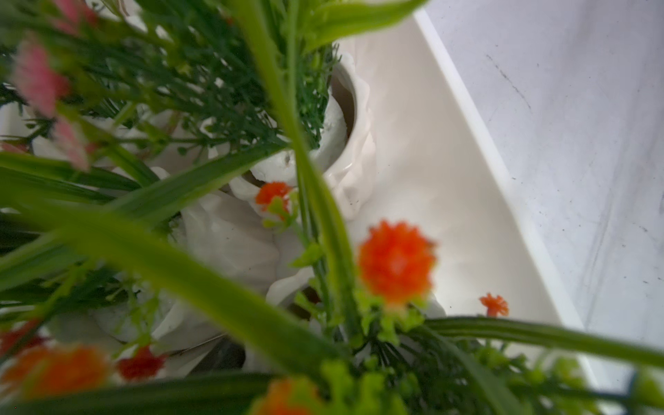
Determine whether pixel (x=581, y=38) is located at a distance greater than 10 cm from the camera. Format: JSON
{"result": true}
Tell me if pixel (x=524, y=14) is beyond 29 cm from the camera. Format: JSON
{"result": false}
From this vantage point, how far off is pixel (x=489, y=26)? Answer in centimeters. Format: JSON
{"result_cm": 19.2}
